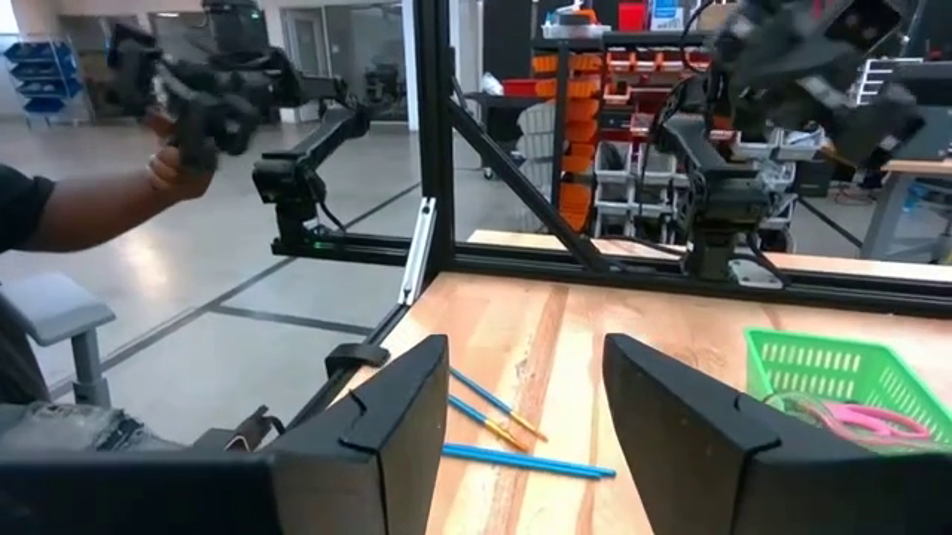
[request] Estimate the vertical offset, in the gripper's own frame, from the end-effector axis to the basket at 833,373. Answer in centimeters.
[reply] down by 17.6 centimeters
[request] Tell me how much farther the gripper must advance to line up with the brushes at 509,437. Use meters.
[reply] around 0.219 meters
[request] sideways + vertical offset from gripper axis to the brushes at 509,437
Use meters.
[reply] right by 0.014 meters; down by 0.208 meters
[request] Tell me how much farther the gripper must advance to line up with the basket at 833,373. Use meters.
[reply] around 0.262 meters
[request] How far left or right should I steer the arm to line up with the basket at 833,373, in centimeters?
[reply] right by 29.9 centimeters
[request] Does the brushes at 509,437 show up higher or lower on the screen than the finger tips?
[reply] lower
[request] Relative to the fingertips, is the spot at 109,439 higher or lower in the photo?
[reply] lower
